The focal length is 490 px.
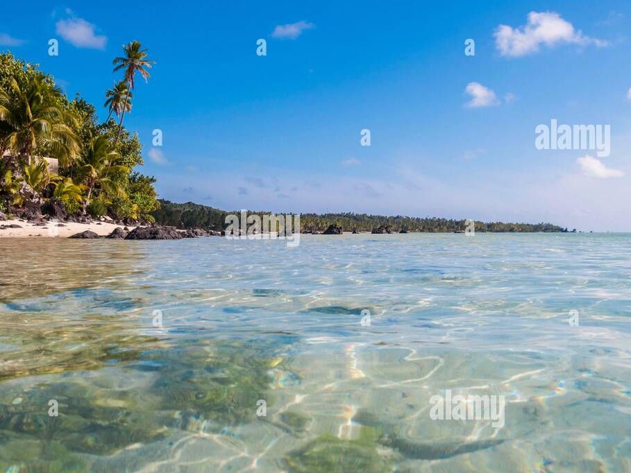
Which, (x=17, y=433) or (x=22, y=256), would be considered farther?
(x=22, y=256)

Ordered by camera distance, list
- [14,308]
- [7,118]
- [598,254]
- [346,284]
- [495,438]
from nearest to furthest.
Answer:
[495,438] → [14,308] → [346,284] → [598,254] → [7,118]

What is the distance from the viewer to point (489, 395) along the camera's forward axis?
3.20 m

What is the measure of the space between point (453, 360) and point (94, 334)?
3203 mm

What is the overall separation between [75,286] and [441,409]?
652 cm

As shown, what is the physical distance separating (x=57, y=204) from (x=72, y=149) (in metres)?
4.23

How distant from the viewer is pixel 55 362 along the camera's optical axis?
3484 mm

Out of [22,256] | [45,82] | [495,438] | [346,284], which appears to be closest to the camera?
[495,438]

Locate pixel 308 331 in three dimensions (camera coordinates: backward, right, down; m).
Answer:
(-4.83, -0.08, 0.94)

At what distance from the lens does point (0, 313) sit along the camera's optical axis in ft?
16.9

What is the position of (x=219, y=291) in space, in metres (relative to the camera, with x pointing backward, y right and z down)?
(-7.48, -1.51, 0.86)

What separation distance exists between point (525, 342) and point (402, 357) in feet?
4.28

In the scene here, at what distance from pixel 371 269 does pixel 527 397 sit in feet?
29.0

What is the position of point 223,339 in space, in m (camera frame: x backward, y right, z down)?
(-4.37, -0.85, 0.95)

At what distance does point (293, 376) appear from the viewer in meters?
3.46

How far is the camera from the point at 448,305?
6.56 metres

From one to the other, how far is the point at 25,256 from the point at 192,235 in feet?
101

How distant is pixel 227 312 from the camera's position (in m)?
5.74

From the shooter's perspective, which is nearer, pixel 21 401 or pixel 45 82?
pixel 21 401

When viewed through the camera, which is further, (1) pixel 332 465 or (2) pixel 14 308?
(2) pixel 14 308

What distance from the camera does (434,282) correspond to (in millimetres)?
9205

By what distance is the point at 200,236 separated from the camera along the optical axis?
43509 millimetres

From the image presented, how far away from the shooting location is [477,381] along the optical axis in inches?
137
